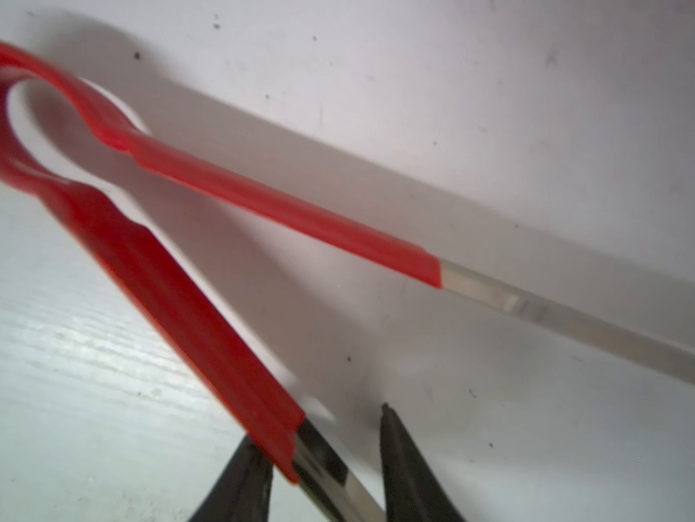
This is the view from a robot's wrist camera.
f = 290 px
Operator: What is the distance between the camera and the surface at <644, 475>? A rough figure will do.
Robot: ~11 cm
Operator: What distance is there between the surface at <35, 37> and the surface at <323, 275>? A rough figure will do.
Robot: ~9 cm
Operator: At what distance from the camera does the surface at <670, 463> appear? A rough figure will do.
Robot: ~11 cm
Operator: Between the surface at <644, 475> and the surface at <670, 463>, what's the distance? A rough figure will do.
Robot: ~1 cm
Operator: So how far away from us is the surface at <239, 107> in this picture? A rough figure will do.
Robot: ~7 cm
